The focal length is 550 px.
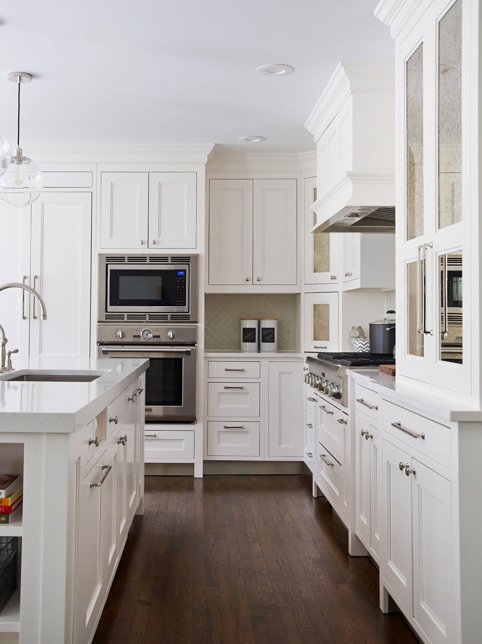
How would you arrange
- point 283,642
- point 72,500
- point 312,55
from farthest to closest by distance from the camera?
point 312,55
point 283,642
point 72,500

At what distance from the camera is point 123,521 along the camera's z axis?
2.40 m

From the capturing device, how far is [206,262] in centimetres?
439

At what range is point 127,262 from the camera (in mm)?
4178

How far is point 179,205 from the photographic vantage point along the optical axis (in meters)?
4.22

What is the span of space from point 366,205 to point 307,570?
5.93 feet

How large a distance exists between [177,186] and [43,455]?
321cm

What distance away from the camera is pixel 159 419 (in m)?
4.11

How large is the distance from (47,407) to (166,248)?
2.95 meters

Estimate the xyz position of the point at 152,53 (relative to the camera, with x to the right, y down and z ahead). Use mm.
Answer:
(-449, -1356, 2807)

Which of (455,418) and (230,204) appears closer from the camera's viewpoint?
(455,418)

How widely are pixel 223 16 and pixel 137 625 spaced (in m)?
2.53

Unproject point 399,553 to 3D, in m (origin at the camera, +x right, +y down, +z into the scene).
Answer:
(0.55, 0.81, 1.92)

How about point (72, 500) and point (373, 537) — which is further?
point (373, 537)

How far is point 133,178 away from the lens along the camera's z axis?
167 inches

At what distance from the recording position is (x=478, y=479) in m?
1.45

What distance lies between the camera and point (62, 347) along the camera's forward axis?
164 inches

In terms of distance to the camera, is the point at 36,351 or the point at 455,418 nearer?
the point at 455,418

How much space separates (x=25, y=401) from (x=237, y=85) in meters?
2.39

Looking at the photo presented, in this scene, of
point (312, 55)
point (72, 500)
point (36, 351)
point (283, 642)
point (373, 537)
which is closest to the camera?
point (72, 500)

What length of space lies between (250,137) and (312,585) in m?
3.01

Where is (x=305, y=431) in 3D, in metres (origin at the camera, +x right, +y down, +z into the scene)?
(0.48, 0.81, 4.06)

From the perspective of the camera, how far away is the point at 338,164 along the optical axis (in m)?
3.25
